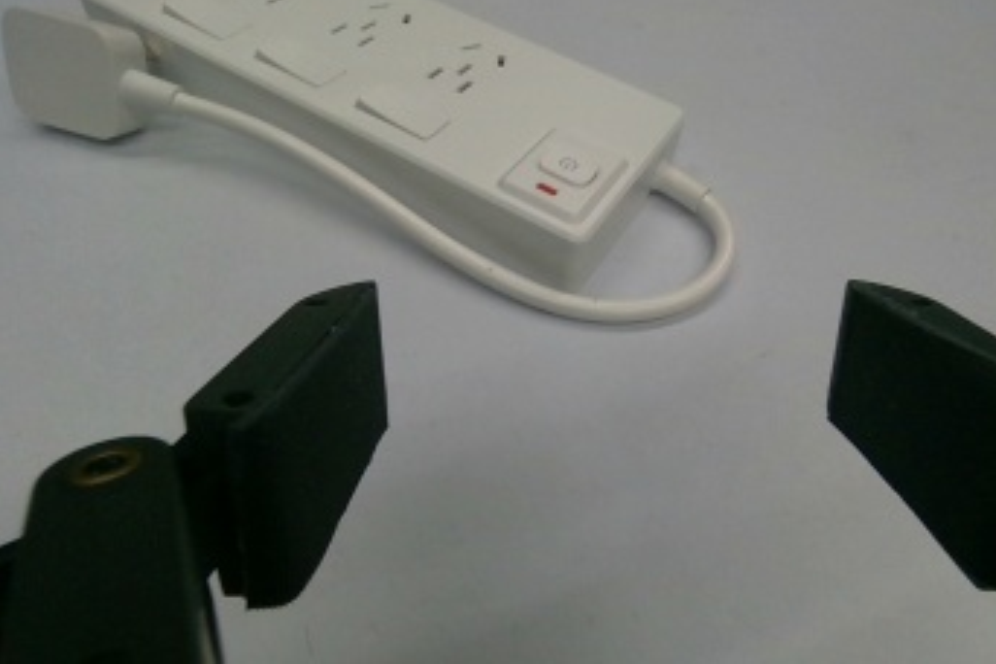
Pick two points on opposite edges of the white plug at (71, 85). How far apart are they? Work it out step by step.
True size ≈ 3.7 cm
Edge pixels: (63, 130), (83, 21)
Size in pixels = √((83 − 63)² + (130 − 21)²) = 111 px
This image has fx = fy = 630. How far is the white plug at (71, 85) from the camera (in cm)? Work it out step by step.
Distance from the camera = focal length × true size / size in pixels = 630 × 3.7 / 111 = 21.0 cm
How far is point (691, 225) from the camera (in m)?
0.230
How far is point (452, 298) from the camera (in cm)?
19.4
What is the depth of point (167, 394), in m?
0.161
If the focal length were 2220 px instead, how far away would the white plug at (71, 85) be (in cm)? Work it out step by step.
Distance from the camera = focal length × true size / size in pixels = 2220 × 3.7 / 111 = 74.0 cm
